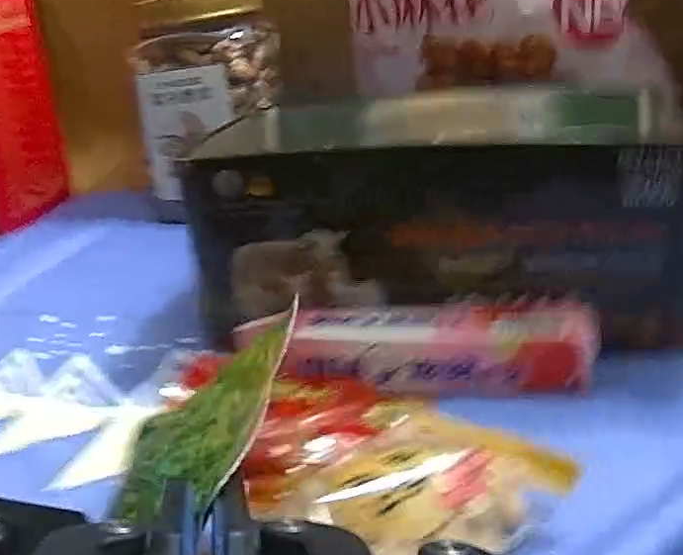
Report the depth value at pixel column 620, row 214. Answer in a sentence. As far as I can tell, pixel column 620, row 214 is 24 centimetres from the camera.
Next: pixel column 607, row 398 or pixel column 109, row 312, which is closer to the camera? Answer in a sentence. Out of pixel column 607, row 398 and pixel column 109, row 312, closest to the camera is pixel column 607, row 398.
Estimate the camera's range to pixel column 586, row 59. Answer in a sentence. The range from the camera to pixel column 586, row 59 is 39 centimetres.
